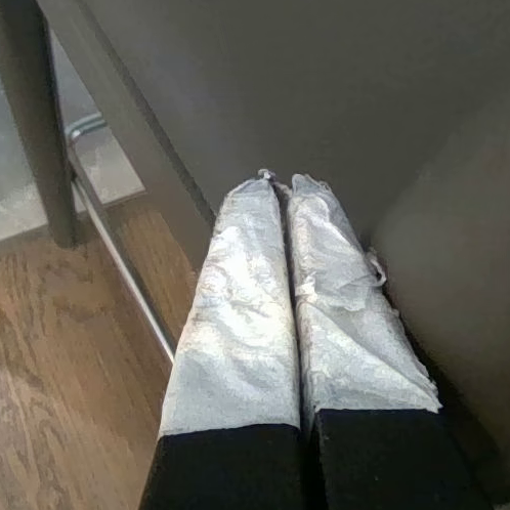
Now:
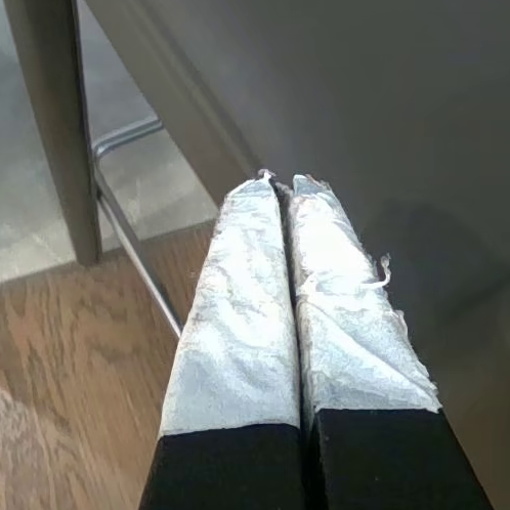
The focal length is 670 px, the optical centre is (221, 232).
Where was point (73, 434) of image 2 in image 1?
[47, 392]
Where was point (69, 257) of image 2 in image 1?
[33, 225]
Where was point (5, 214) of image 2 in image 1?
out of view
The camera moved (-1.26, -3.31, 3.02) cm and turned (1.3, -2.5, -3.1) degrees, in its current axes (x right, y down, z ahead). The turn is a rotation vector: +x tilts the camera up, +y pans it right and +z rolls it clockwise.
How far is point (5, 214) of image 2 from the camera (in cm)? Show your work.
Match in image 1: out of view, so can't triangulate
Depth by eye ≈ 82.6 cm
